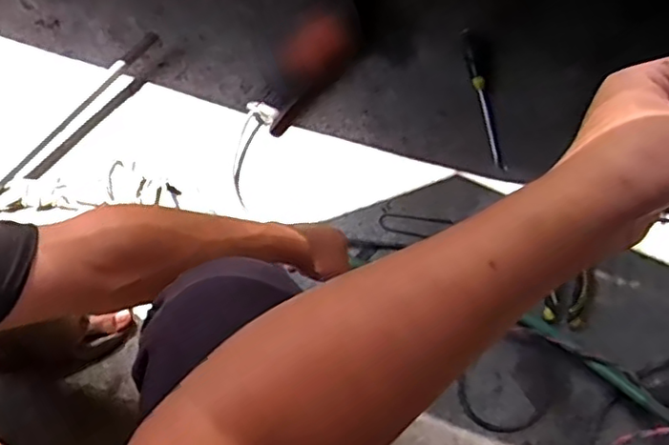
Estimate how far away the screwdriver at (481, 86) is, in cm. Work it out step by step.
Edges: (474, 32), (494, 164)
Physical span across the line of sight: about 22.8 cm
Span in pixels = sqrt((494 - 474)^2 + (164 - 32)^2) = 134 px
Focal length: about 640 px
Depth = focal length * physical span / span in pixels = 640 * 22.8 / 134 = 108.9 cm
